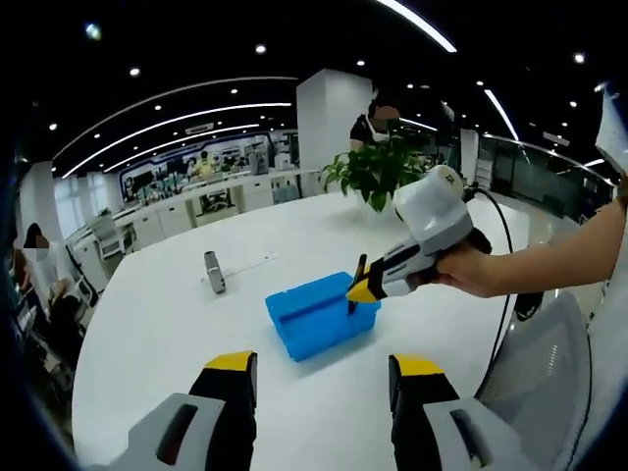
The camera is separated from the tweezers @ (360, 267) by 11 inches.
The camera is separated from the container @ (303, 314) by 15 inches.
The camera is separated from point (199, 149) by 159 inches.
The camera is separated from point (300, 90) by 103 inches.
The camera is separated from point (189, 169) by 147 inches.
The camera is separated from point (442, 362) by 10 inches.
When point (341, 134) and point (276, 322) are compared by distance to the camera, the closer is point (276, 322).
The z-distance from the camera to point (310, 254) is 23 inches.
